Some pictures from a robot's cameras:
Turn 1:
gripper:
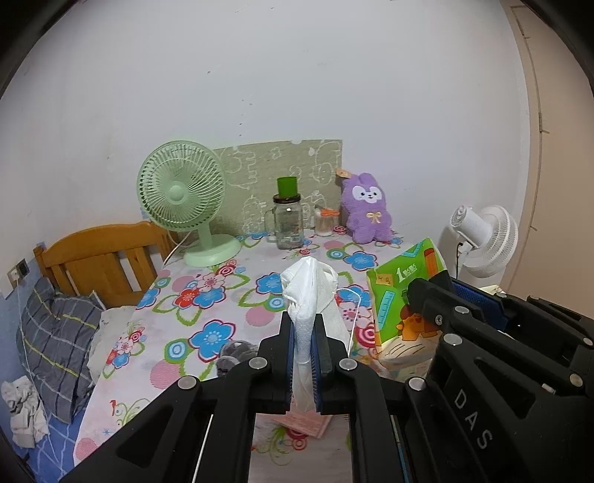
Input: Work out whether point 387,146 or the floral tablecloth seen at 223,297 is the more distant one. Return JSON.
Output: {"estimate": "point 387,146"}
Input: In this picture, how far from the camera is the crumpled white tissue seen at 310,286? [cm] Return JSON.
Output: {"estimate_cm": 12.4}
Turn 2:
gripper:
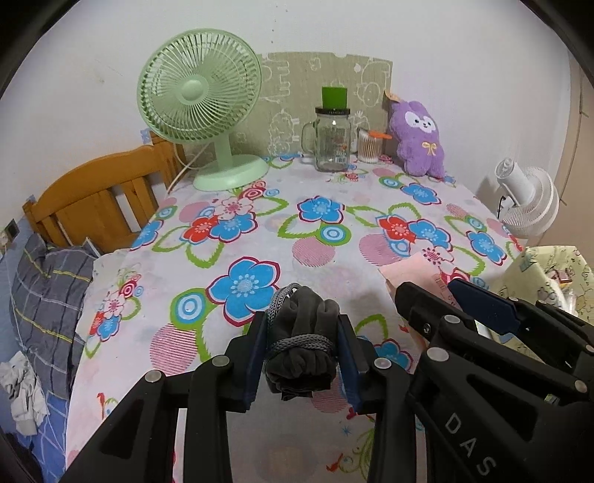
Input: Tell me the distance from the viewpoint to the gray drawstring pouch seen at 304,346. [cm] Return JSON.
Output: {"estimate_cm": 10.0}
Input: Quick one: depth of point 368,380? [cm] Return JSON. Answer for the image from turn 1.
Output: {"estimate_cm": 6.7}
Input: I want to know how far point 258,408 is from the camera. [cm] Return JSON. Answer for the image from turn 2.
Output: {"estimate_cm": 15.3}
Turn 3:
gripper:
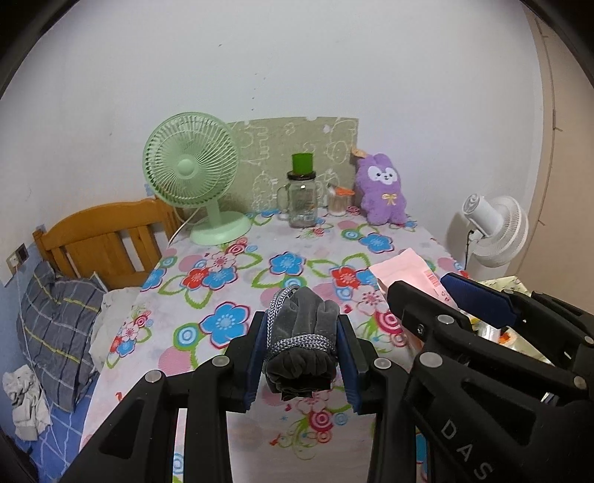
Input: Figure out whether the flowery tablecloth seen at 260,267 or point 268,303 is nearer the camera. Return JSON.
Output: {"estimate": "point 268,303"}
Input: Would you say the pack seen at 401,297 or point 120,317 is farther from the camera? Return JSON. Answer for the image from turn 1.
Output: {"estimate": "point 120,317"}
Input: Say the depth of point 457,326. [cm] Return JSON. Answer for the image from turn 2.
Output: {"estimate_cm": 6.5}
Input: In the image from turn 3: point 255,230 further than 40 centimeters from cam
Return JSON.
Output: {"estimate": true}
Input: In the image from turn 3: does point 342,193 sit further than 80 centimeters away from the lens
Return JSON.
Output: {"estimate": false}
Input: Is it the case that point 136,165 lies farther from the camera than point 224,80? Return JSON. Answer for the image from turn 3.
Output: {"estimate": true}
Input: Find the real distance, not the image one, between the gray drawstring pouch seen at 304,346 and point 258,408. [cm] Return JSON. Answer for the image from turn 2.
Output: {"estimate_cm": 10.2}
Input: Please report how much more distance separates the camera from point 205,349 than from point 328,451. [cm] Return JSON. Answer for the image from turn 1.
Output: {"estimate_cm": 14.1}
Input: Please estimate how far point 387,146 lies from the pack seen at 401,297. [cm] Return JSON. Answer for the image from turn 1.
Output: {"estimate_cm": 67.4}
